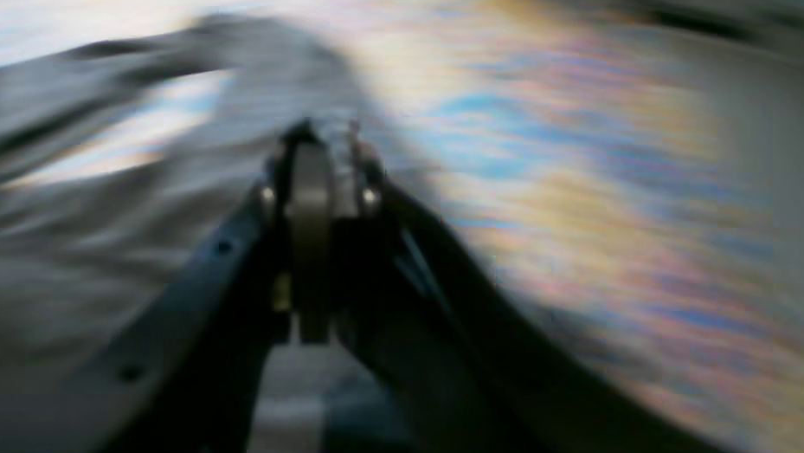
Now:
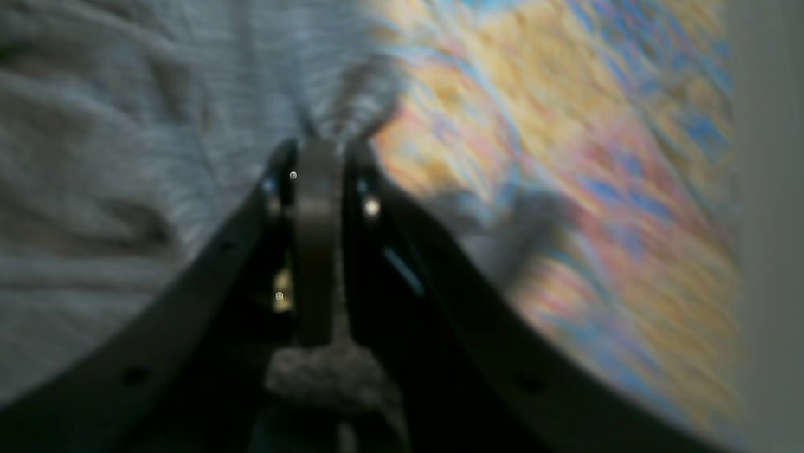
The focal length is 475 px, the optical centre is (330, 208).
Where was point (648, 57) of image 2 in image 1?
[645, 182]
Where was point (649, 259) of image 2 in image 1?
[697, 350]
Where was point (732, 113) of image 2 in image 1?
[738, 212]
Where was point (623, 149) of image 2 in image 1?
[644, 259]
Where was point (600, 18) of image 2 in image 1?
[593, 161]
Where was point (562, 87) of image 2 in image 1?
[576, 219]
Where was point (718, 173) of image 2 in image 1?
[741, 265]
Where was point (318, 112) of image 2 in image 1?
hidden
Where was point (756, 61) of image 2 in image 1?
[748, 164]
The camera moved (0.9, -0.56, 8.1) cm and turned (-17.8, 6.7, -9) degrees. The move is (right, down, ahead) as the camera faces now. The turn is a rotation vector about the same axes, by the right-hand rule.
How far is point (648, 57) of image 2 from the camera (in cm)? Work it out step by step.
In image 1: (645, 182)
Lens distortion: small
Without the rotation = (645, 182) rotated by (17.8, -6.7, 9) degrees = (595, 80)
Shift in x = 595 − 648 = -53 px
Pixels from centre = 595 − 330 = 265 px
Depth = (focal length × move right − pixels from centre × move ahead) ÷ shift = (475 × 0.9 − 265 × 8.1) ÷ (-53) = (427.5 − 2146.5) ÷ (-53) = -1719 ÷ (-53) = 32.4 cm
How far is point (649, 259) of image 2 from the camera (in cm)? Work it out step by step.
In image 1: (697, 350)
Lens distortion: small
Without the rotation = (697, 350) rotated by (17.8, -6.7, 9) degrees = (587, 238)
Shift in x = 587 − 649 = -62 px
Pixels from centre = 587 − 330 = 257 px
Depth = (focal length × move right − pixels from centre × move ahead) ÷ shift = (475 × 0.9 − 257 × 8.1) ÷ (-62) = (427.5 − 2081.7) ÷ (-62) = -1654.2 ÷ (-62) = 26.7 cm
